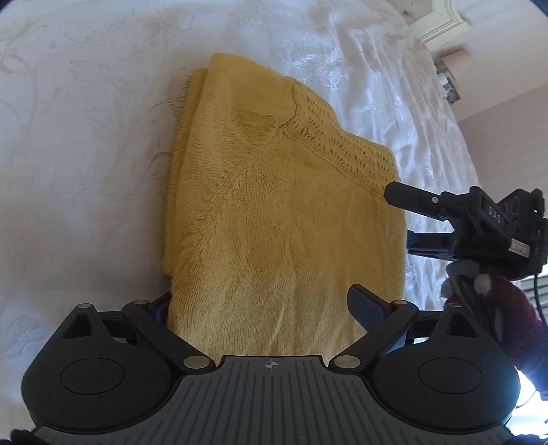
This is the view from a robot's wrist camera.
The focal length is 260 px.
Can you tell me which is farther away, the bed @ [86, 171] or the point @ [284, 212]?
the point @ [284, 212]

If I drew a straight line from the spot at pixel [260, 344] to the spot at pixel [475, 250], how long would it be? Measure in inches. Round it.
approximately 8 inches

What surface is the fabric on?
It is lying on a wrinkled white sheet.

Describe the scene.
A folded mustard-yellow piece of fabric or clothing lies on a rumpled white sheet. Black gripper fingers are at the bottom of the view, and another black robotic gripper reaches in from the right, close to the edge of the fabric.

